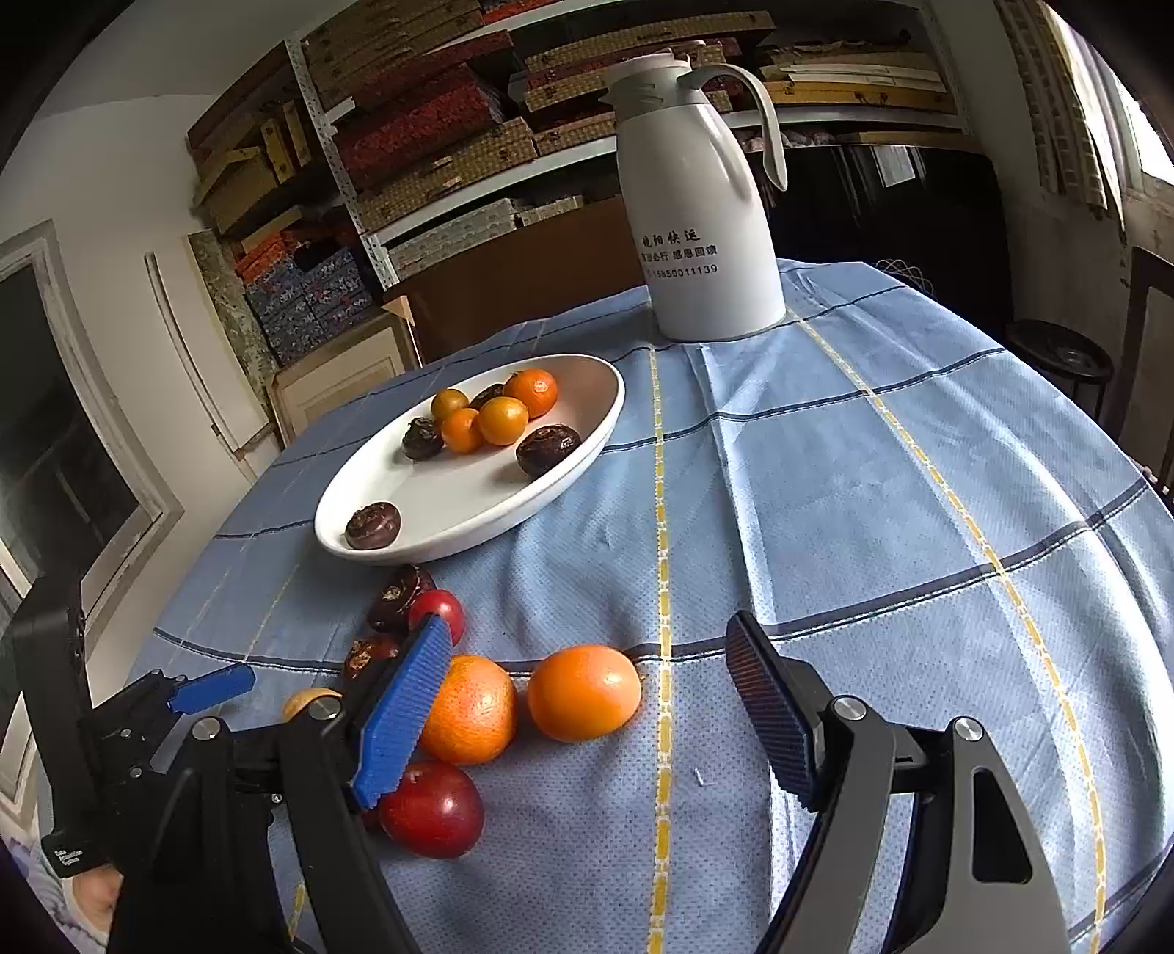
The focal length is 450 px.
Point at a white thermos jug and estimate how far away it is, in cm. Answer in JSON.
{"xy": [687, 183], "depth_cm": 31.9}
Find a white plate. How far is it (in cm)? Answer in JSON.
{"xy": [454, 501], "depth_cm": 31.0}
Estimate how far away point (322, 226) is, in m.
1.281
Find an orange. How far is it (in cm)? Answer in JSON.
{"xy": [585, 690], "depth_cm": 14.4}
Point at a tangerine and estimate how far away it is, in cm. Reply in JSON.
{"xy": [532, 385], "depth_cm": 35.1}
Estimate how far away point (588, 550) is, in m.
0.239
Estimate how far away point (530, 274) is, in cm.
112.1
